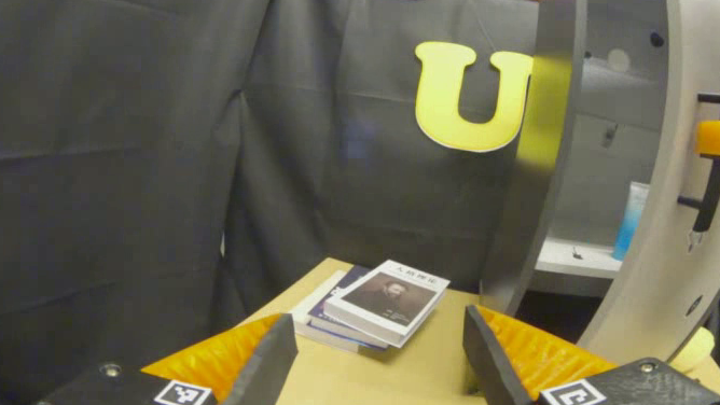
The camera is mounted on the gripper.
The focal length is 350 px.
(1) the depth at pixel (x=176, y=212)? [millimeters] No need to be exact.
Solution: 848
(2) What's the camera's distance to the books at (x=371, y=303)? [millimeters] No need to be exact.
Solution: 684
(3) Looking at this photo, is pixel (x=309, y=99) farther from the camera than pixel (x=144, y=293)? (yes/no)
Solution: yes
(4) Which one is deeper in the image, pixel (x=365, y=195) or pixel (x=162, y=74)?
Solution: pixel (x=365, y=195)
